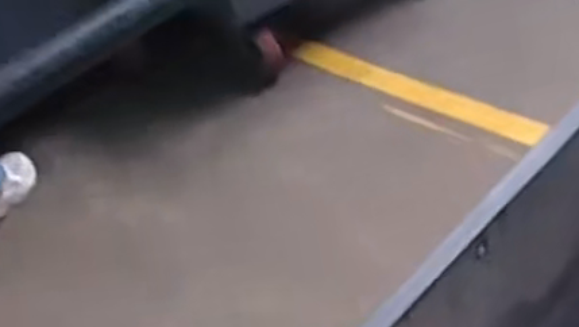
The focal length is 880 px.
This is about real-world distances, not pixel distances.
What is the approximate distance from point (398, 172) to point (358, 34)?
88.2 centimetres

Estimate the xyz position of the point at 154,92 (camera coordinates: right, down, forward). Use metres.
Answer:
(-0.306, -0.163, 2.122)

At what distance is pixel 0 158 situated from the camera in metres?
1.976

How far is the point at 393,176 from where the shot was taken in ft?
5.421

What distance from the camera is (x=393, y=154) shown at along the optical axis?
170.7 centimetres

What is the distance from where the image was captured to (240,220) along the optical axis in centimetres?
170.1

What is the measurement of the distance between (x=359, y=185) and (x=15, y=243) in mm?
779

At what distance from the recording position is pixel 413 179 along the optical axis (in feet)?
5.342

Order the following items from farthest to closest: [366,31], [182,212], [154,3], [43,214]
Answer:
[366,31], [43,214], [182,212], [154,3]

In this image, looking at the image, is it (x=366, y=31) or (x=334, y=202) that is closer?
(x=334, y=202)

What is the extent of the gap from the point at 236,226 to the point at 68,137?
0.583 meters

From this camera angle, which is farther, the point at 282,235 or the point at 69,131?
the point at 69,131

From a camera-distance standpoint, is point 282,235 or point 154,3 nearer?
point 154,3

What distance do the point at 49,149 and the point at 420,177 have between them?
0.895m

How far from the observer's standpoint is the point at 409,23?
240.8cm

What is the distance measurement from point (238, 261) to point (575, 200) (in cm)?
86.7

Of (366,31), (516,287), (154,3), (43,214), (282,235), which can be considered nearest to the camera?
(154,3)

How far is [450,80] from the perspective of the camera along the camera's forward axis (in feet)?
7.975

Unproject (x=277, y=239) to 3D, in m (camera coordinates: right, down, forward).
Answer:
(-0.020, 0.138, 1.607)

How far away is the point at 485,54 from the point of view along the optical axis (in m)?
2.360

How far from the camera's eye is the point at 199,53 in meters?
2.120

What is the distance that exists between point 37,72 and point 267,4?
4.415 feet

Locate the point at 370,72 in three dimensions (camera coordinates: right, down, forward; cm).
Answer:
(18.8, -21.1, 204.4)
